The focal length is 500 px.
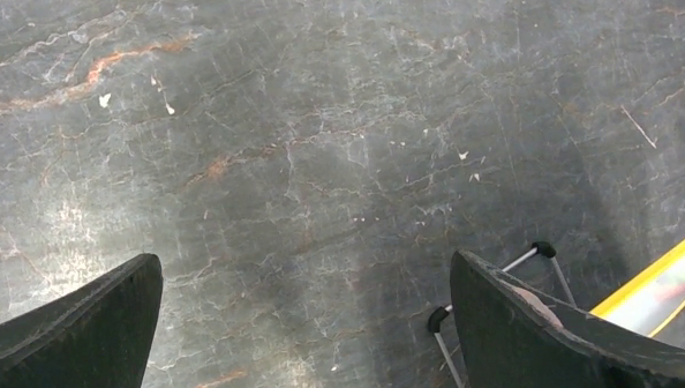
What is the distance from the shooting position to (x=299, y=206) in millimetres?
417

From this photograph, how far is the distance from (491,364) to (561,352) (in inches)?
1.41

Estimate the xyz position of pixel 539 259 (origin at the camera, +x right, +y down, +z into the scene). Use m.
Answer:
(0.198, 0.066, 0.516)

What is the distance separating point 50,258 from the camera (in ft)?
1.134

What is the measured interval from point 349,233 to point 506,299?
1.077ft

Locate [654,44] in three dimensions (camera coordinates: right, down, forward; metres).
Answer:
(0.342, -0.164, 0.570)

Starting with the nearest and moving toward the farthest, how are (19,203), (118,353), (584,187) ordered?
(118,353) → (19,203) → (584,187)

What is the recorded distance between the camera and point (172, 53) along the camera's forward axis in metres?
0.375

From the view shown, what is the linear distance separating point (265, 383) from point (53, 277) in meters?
0.186

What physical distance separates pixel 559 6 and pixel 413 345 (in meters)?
0.367

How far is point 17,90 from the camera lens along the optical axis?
13.19 inches

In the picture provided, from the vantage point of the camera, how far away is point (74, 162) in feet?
1.148

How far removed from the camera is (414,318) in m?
0.462

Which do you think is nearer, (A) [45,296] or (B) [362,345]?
(A) [45,296]

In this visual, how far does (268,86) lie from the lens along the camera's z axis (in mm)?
404

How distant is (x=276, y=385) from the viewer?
1.358ft

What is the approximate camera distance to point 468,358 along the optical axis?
0.136 m

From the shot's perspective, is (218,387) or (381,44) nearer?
(218,387)

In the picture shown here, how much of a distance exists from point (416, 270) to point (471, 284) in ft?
1.094

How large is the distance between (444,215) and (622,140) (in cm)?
23.5

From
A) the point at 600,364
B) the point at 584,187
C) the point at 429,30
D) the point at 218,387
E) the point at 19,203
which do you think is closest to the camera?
the point at 600,364

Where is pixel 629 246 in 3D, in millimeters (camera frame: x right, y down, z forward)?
(313, 58, 564)

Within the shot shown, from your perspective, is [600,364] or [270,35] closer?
[600,364]
